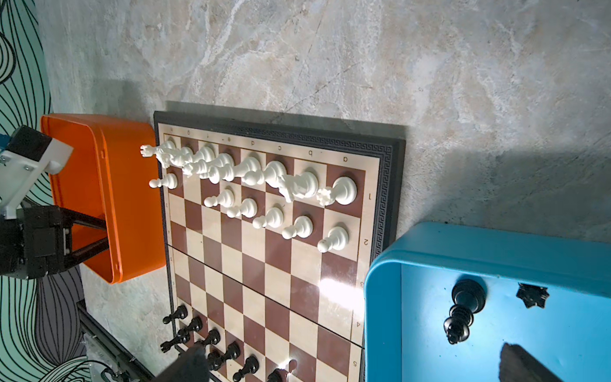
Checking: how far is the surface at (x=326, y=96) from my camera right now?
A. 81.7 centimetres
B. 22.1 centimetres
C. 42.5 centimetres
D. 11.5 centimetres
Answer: B
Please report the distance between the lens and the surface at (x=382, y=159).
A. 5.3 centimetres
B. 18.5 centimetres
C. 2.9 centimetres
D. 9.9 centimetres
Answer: B
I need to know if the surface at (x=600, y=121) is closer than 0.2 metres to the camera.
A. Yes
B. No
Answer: A
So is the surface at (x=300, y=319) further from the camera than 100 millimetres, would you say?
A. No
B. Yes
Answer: B
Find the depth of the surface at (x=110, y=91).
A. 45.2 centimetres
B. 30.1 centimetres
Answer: A
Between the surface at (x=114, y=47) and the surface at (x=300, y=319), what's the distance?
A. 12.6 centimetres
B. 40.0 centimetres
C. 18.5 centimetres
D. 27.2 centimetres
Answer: B
